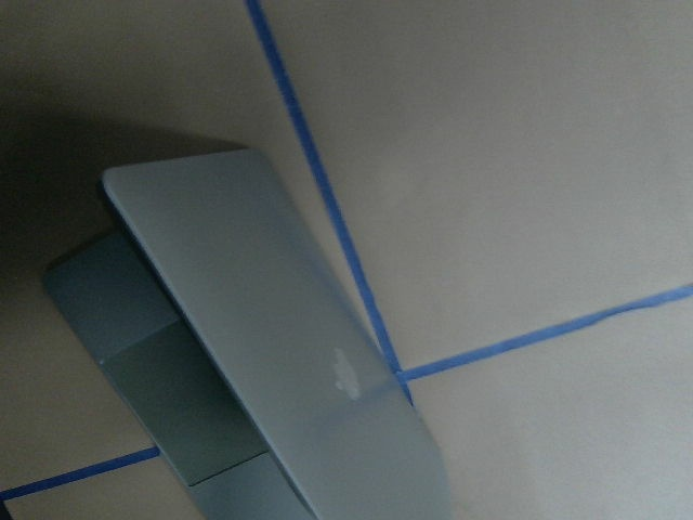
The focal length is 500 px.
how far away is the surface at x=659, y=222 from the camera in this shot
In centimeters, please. Its depth is about 37.0 centimeters.
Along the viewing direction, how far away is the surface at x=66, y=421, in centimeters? Approximately 44.7 centimeters.
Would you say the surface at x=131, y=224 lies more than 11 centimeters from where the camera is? yep
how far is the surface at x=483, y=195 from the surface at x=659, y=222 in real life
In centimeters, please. My estimate is 13.1 centimeters.
